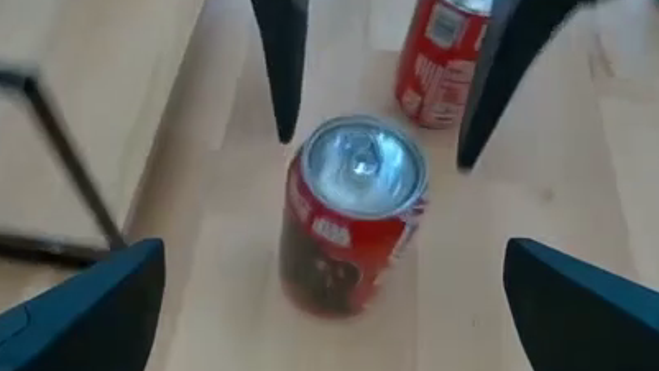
The z-distance from the camera to the spot at pixel column 145, row 192 is 35 centimeters.
The spot at pixel column 107, row 156 appears at a camera distance of 31 centimeters.
In this photo, of the spot at pixel column 531, row 140 and the spot at pixel column 45, row 148, the one closer to the camera is the spot at pixel column 45, row 148.
